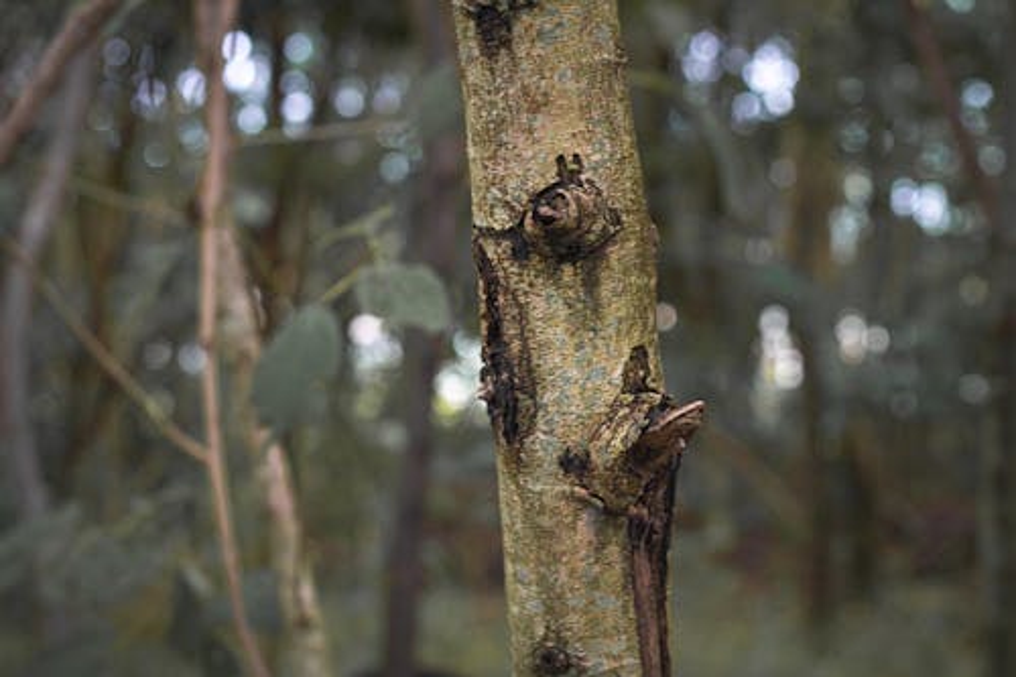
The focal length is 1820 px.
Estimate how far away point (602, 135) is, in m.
0.996
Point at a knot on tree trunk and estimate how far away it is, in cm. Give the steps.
Pixel: (569, 214)
Endpoints: (559, 259), (580, 157)
Span in the image = √((580 - 559)² + (259 - 157)²) = 104 px
Real span ≈ 5.6 cm
Depth = focal length · real span / span in the image = 1820 · 5.6 / 104 = 98.0 cm
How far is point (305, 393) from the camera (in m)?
1.404
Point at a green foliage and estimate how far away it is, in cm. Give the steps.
Pixel: (295, 366)
Endpoints: (269, 423), (324, 308)
Span in the image = √((324 - 269)² + (423 - 308)²) = 127 px
Real span ≈ 9.9 cm
Depth = focal length · real span / span in the image = 1820 · 9.9 / 127 = 141.9 cm
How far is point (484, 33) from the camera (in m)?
0.993
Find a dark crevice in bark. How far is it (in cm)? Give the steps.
Pixel: (502, 358)
Endpoints: (476, 240), (515, 446)
Span in the image = √((515 - 476)² + (446 - 240)²) = 210 px
Real span ≈ 11.6 cm
Depth = focal length · real span / span in the image = 1820 · 11.6 / 210 = 100.5 cm
